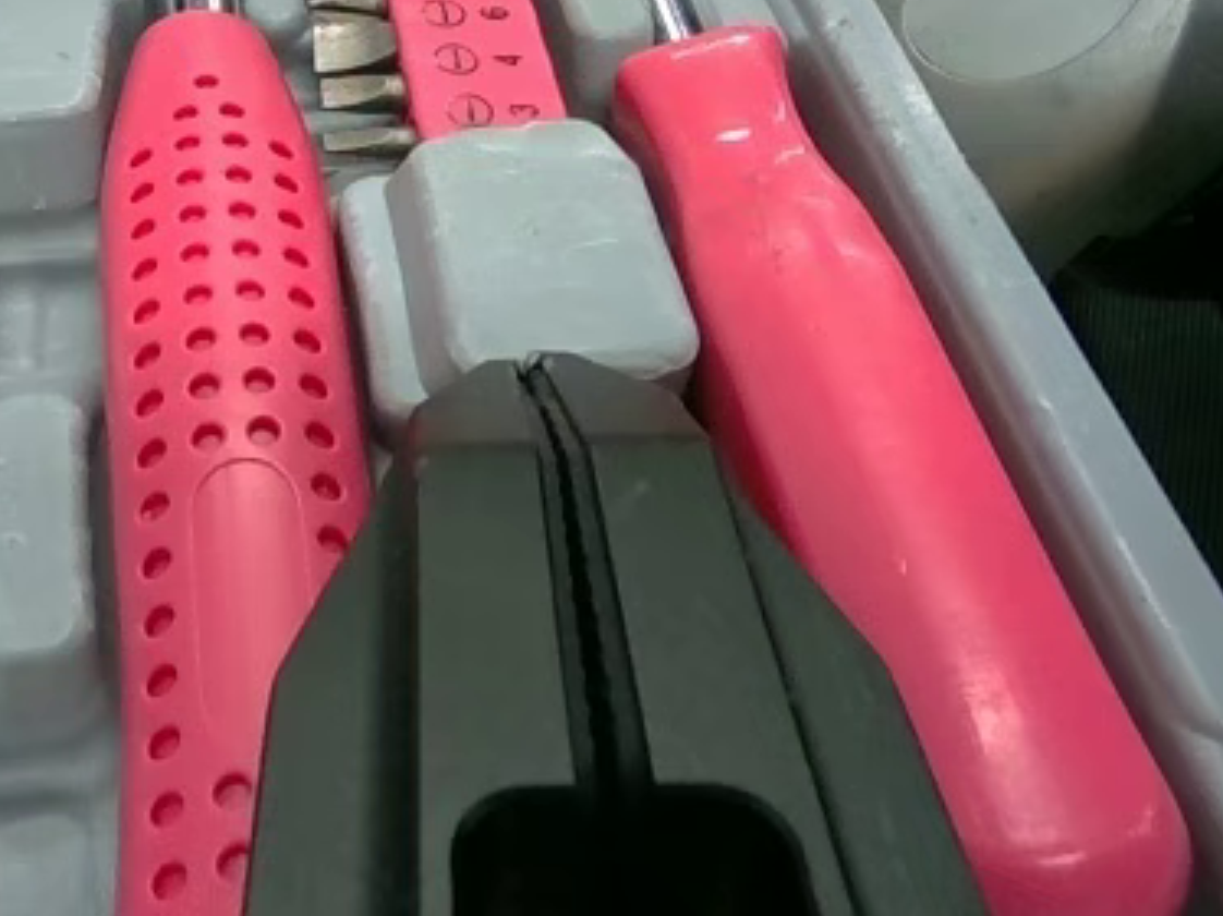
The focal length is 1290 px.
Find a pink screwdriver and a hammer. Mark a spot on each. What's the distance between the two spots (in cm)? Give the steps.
Pink screwdriver: at (861, 417), depth ≈ 10.0 cm
Hammer: at (223, 351), depth ≈ 10.3 cm
Offset in the image plane ≈ 5.0 cm
Depth offset = 10.3 − 10.0 = 0.3 cm
Straight-line distance = √(offset in the image plane² + depth offset²) = √(5.0² + 0.3²) = 5.0 cm
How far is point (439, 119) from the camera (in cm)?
12.7
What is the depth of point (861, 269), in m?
0.110
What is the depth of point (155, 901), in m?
0.081
